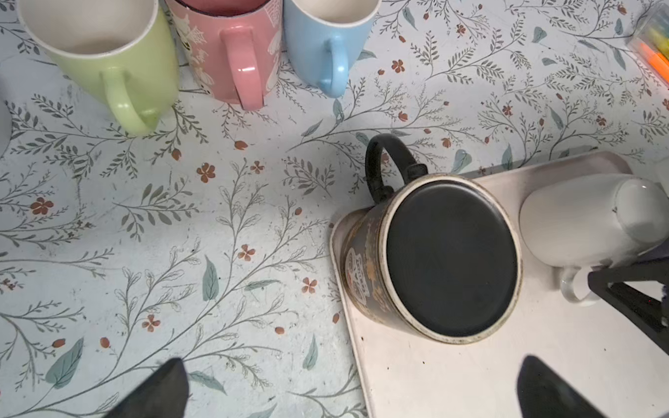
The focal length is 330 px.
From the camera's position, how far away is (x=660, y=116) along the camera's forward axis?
1.401 ft

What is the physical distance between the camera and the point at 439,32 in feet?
1.296

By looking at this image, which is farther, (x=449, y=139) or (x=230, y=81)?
(x=449, y=139)

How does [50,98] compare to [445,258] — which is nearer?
[445,258]

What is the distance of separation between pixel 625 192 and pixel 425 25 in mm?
271

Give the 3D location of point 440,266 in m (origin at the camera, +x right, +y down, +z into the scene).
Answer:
(0.068, 0.033, 0.212)

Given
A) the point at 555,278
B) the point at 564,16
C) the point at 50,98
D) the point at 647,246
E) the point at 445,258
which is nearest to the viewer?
the point at 445,258

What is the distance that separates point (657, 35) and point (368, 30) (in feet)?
1.545

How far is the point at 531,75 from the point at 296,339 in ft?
1.325

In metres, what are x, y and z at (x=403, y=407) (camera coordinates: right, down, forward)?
(0.061, 0.159, 0.295)

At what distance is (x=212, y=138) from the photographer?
321 mm

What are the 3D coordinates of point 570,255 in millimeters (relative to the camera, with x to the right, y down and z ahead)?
(226, 41, 309)

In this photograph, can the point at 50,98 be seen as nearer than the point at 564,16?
Yes

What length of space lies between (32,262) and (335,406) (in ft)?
0.868

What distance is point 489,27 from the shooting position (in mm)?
411

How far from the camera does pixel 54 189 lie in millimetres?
290

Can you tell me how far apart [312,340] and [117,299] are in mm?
160

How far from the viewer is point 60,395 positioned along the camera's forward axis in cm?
26.3

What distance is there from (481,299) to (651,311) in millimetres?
163

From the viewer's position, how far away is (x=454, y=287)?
0.689 feet

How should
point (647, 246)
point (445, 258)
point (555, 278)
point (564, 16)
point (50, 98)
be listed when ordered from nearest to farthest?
point (445, 258) < point (647, 246) < point (50, 98) < point (555, 278) < point (564, 16)

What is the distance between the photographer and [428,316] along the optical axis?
0.665 feet

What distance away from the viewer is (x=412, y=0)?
39.9cm
